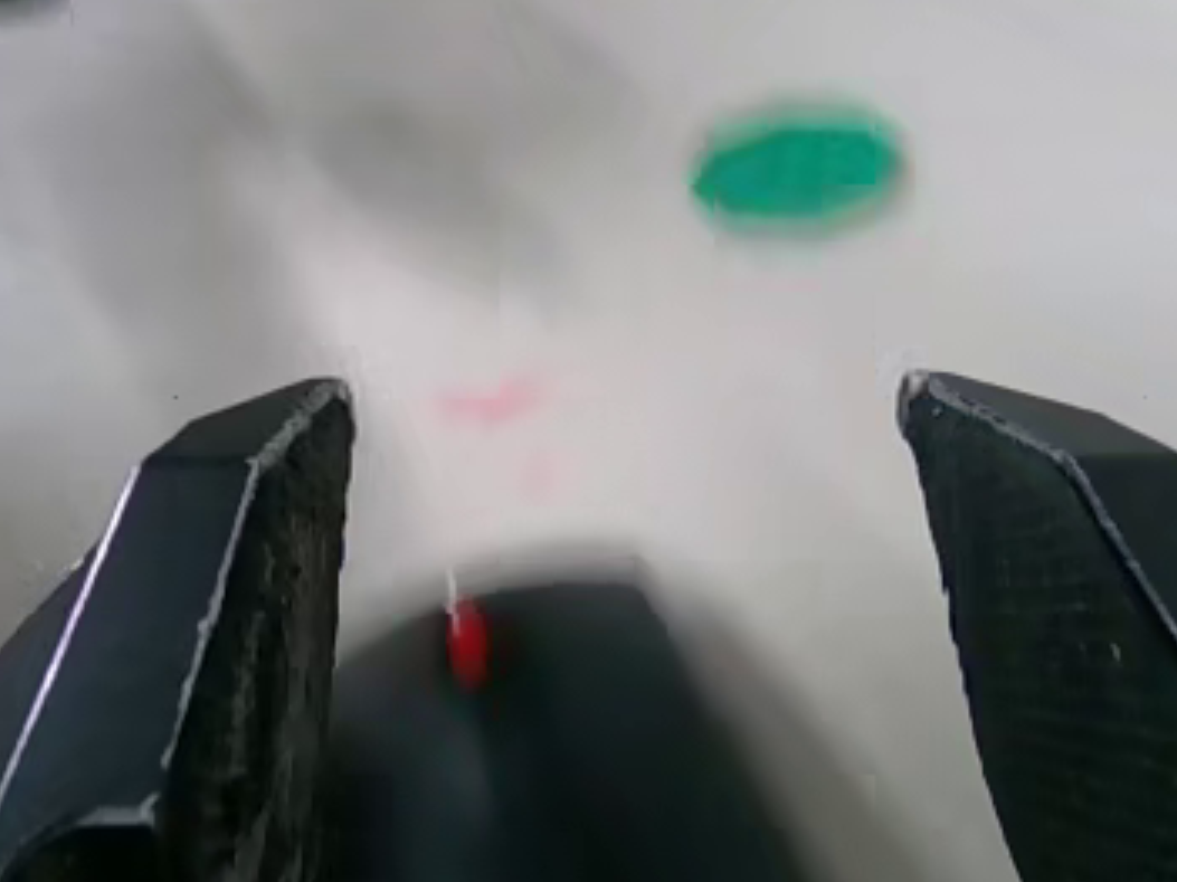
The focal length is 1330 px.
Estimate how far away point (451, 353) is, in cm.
27.6
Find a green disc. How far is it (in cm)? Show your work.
Location: (793, 169)
Edges: (695, 169), (900, 169)
Apparent size = 900 − 695 = 205 px
Real size ≈ 4.6 cm
Depth = focal length × real size ÷ apparent size = 1330 × 4.6 ÷ 205 = 29.8 cm
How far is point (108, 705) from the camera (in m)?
0.062
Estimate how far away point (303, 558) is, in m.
0.082
